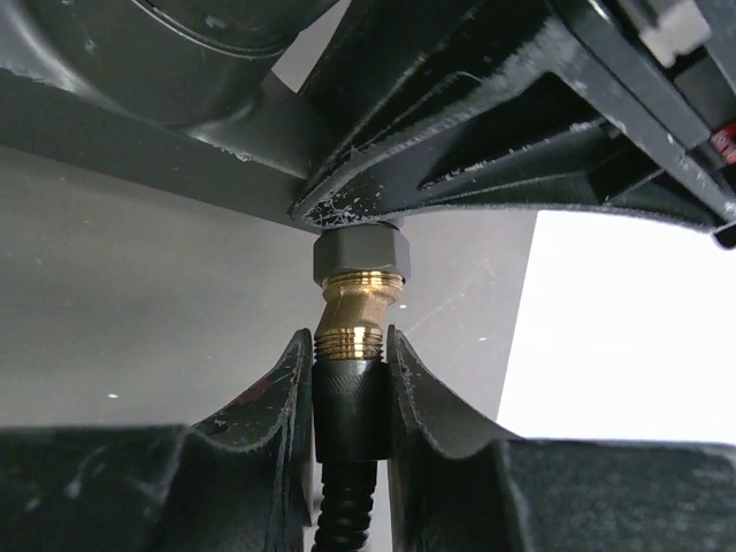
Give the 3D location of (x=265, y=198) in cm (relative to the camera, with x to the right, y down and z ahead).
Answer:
(-2.9, -2.3, 12.5)

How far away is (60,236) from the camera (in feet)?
0.489

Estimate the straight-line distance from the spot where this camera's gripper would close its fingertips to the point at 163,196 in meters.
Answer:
0.097

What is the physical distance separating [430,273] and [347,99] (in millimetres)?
251

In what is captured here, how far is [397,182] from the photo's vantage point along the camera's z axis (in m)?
0.116

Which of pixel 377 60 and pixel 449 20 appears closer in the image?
pixel 449 20

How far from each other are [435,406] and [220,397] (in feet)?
0.523

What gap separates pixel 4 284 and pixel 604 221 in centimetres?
59.4

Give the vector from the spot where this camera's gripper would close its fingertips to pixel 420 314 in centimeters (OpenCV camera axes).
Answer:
(4.7, 0.8, 22.1)

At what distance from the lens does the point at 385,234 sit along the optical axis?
0.442 feet

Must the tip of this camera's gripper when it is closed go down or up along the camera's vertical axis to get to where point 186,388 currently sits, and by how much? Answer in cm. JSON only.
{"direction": "down", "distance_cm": 2.8}

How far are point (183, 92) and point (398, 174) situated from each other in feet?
0.169

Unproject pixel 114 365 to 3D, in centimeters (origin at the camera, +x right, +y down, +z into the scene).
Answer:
(-9.8, 3.3, 17.2)

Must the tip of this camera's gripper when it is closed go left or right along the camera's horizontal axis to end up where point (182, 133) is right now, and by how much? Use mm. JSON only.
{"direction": "left", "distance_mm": 37}

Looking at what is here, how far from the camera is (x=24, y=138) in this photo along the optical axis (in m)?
0.089

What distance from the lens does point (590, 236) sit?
572mm

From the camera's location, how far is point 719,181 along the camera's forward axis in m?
0.116

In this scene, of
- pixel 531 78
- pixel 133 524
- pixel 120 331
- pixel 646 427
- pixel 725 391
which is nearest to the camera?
pixel 133 524

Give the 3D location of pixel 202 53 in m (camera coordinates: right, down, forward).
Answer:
(-0.030, -0.041, 0.081)

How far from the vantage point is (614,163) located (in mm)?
117

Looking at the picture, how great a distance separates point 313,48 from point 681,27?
0.192 m

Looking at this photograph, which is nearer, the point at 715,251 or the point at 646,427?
the point at 715,251

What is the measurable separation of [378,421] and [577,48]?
0.222 feet

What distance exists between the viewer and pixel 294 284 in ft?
0.804

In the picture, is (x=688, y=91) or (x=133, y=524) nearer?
(x=133, y=524)

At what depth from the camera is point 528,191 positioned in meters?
0.122

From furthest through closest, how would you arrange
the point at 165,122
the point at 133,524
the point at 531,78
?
the point at 165,122
the point at 531,78
the point at 133,524
